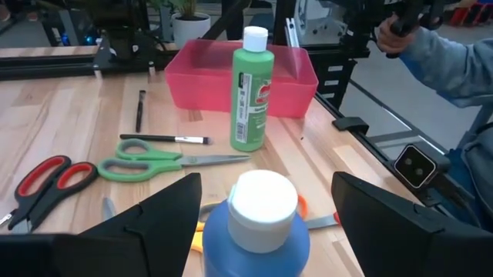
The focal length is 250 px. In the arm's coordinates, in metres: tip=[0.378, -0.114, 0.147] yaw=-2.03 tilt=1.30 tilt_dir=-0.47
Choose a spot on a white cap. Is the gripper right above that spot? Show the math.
White cap: at (264, 201)
Going straight down, the gripper lands at: (271, 184)
Error right in the picture ≈ -0.004 m
Error up in the picture ≈ -0.012 m
Picture right, in the arm's axes = (cos(yaw), sin(yaw)) = (cos(-2.03), sin(-2.03)) = (-0.443, -0.896)
Picture up, in the arm's axes = (-sin(yaw), cos(yaw)) = (0.896, -0.443)
Move = error right · picture right + error up · picture up = -0.004 · (-0.443, -0.896) + (-0.012) · (0.896, -0.443) = (-0.009, 0.009) m
Goal = tip + move = (0.378, -0.114) + (-0.009, 0.009) = (0.369, -0.105) m
Distance to move = √((-0.009)² + 0.009²) = 0.013 m
Lined up (within 0.02 m)? 0.013 < 0.02, so yes
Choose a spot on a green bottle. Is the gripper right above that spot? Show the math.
Green bottle: at (253, 91)
Going straight down, the gripper lands at: (271, 184)
Error right in the picture ≈ -0.004 m
Error up in the picture ≈ 0.208 m
Picture right, in the arm's axes = (cos(yaw), sin(yaw)) = (cos(-2.03), sin(-2.03)) = (-0.443, -0.896)
Picture up, in the arm's axes = (-sin(yaw), cos(yaw)) = (0.896, -0.443)
Move = error right · picture right + error up · picture up = -0.004 · (-0.443, -0.896) + 0.208 · (0.896, -0.443) = (0.188, -0.089) m
Goal = tip + move = (0.378, -0.114) + (0.188, -0.089) = (0.566, -0.203) m
Distance to move = √(0.188² + (-0.089)²) = 0.208 m
Lined up (within 0.02 m)? 0.208 ≥ 0.02, so no
